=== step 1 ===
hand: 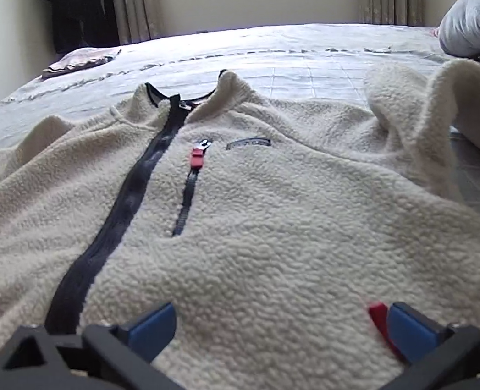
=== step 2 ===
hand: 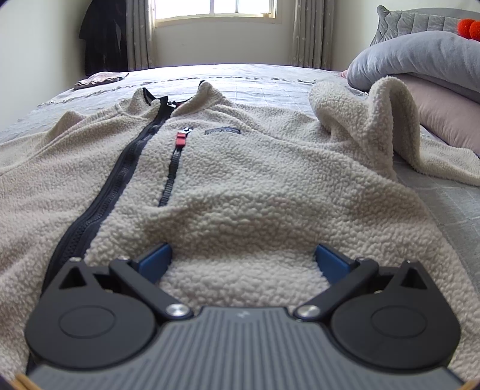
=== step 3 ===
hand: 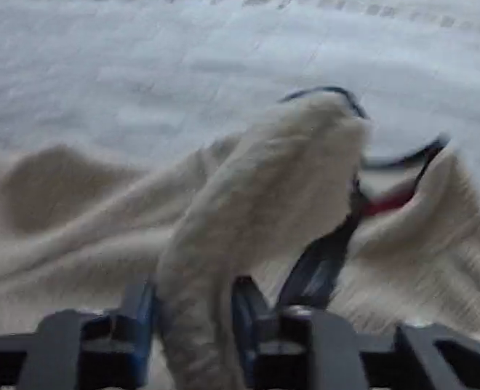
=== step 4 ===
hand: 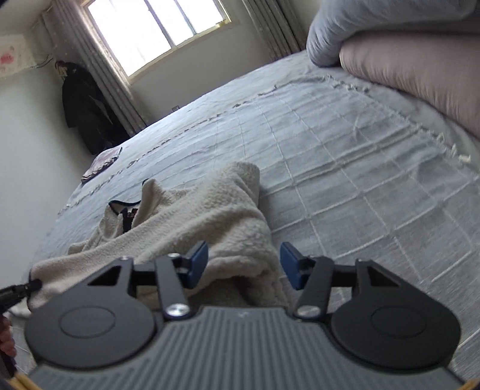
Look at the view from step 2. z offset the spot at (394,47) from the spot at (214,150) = 23.4 cm
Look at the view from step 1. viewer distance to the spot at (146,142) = 39.7 cm
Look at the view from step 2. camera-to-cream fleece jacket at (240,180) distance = 18.7 cm
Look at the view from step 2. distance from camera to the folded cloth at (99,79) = 92.2 cm
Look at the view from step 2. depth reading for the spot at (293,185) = 17.8 cm
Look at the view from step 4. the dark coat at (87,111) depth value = 182.6 cm
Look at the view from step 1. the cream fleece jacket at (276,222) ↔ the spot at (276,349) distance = 9.7 cm
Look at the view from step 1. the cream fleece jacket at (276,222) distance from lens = 23.0 cm
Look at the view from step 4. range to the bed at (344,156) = 30.8 cm
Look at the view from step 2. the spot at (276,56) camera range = 207.5 cm
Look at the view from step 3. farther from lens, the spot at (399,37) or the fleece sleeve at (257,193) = The spot at (399,37)
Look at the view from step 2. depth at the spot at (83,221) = 13.7 cm
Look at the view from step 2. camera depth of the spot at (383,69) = 56.5 cm
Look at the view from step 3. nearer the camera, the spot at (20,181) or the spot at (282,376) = The spot at (282,376)
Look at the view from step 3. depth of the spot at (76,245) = 34.1 cm
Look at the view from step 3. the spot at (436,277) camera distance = 32.1 cm
